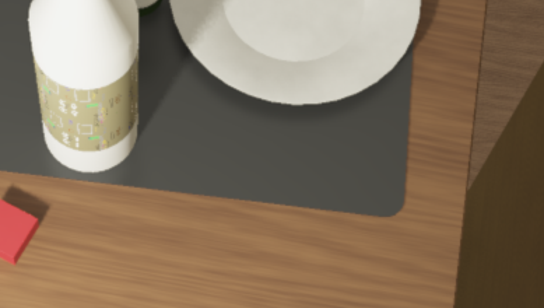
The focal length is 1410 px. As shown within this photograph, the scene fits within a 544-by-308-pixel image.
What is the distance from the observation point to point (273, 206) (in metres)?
1.131

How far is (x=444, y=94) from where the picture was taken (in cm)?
118.5

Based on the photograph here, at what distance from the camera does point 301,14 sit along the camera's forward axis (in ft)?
3.929

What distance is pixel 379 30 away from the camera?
1191mm

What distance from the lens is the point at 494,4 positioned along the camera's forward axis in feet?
7.435

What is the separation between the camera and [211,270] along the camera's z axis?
110.4 centimetres

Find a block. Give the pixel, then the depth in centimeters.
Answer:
(6, 231), 108.2 centimeters

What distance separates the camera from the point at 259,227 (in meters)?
1.122
